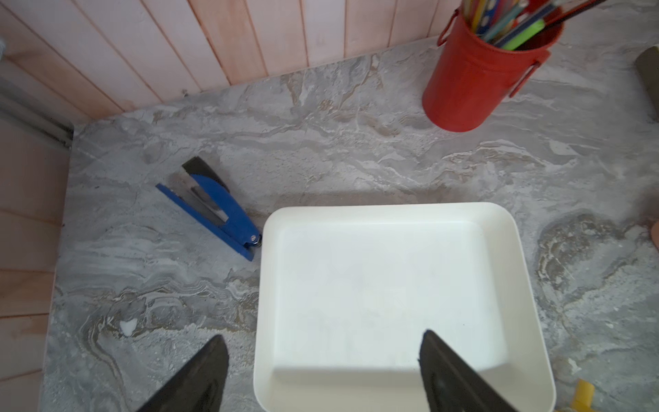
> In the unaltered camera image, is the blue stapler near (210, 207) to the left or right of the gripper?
left
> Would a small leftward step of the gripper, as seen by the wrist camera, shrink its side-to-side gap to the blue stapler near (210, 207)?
yes
